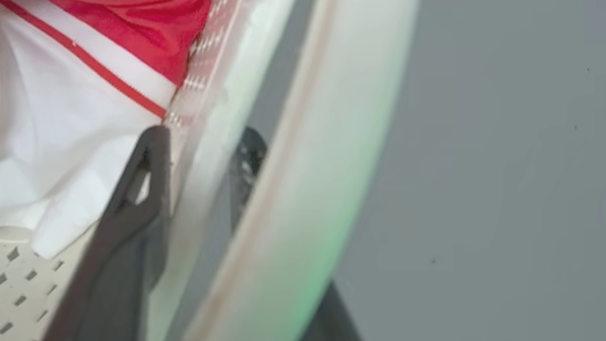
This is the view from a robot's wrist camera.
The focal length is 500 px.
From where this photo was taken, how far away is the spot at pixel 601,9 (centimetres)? I'd say 51.5 cm.
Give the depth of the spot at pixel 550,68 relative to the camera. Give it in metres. I'd estimate 0.504 m.
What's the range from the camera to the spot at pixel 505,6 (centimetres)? About 48.9 cm.
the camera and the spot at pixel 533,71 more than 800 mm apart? No
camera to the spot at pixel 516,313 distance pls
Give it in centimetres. I'd say 38.7 cm.
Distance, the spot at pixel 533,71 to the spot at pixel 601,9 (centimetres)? roughly 9.4 cm
